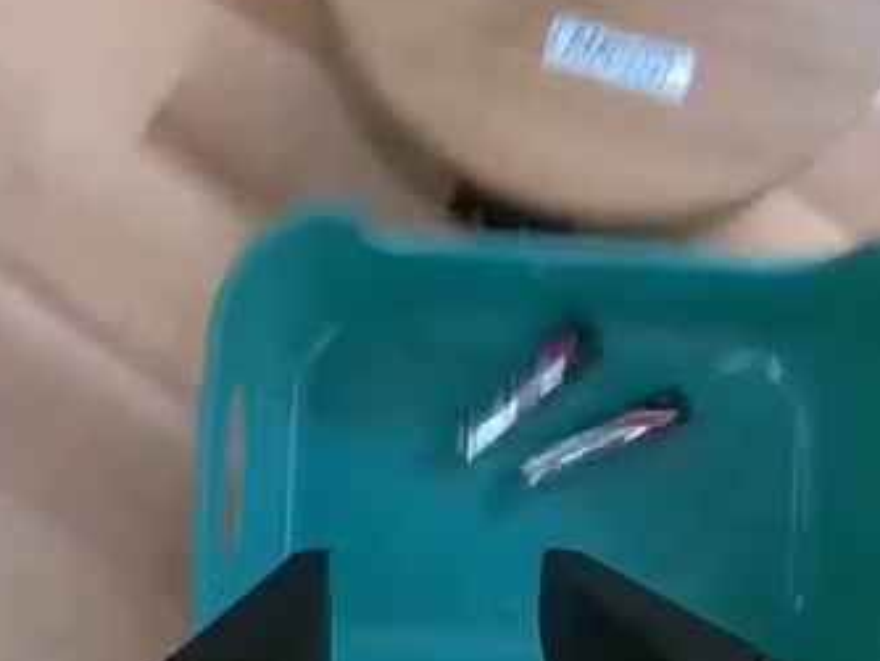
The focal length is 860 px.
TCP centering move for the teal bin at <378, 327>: left: 0.9 centimetres, up: 0.6 centimetres
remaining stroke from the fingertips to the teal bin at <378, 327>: 11.4 centimetres
